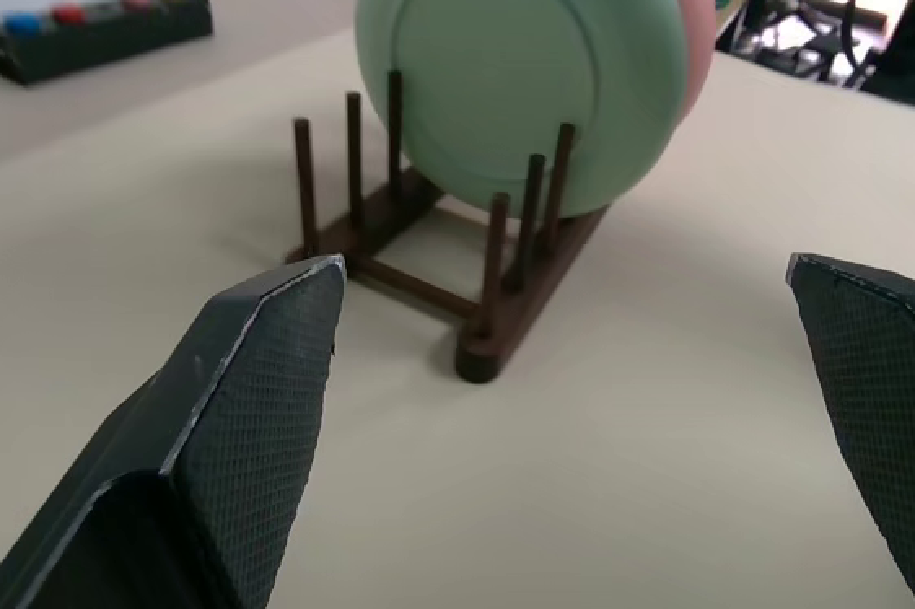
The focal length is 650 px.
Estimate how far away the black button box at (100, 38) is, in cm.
56.0
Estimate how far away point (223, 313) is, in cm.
7.4
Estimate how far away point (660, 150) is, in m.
0.340
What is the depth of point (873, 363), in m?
0.079
